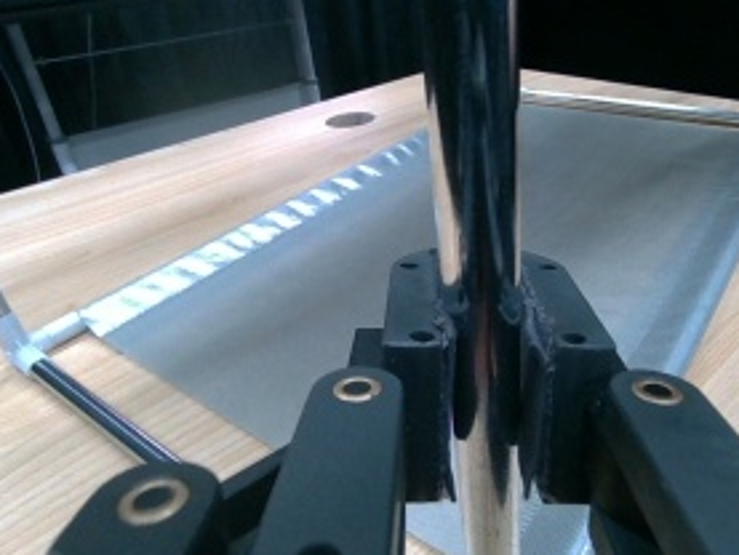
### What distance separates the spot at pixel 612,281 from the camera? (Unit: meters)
Looks like 0.289 m.

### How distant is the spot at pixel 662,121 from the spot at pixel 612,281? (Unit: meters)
About 0.276 m apart.

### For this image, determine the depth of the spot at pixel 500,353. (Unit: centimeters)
Its depth is about 8.3 cm.

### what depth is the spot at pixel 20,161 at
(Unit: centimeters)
About 161.4 cm.

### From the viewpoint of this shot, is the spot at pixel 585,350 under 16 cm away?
Yep.

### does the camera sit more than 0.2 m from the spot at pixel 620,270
Yep.

